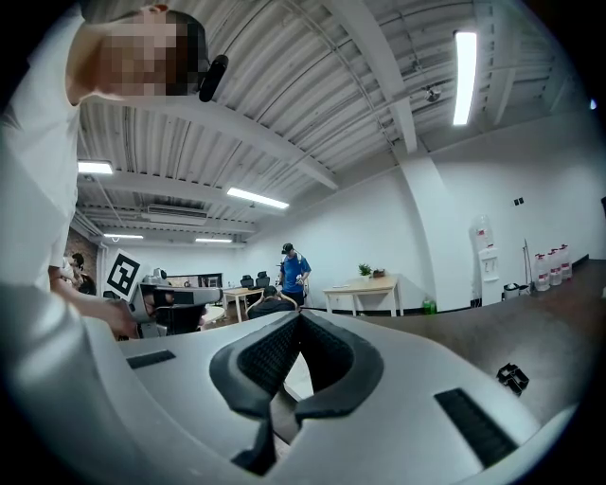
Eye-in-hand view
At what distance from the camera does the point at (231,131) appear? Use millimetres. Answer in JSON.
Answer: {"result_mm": 1316}
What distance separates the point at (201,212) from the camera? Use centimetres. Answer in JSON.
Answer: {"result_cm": 305.0}
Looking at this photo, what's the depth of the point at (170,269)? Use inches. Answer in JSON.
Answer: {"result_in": 152.0}
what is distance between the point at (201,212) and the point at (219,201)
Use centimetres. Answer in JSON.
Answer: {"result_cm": 86.8}
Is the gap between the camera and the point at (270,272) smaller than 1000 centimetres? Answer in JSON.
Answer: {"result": true}
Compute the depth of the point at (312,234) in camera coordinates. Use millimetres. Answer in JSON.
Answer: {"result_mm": 3422}
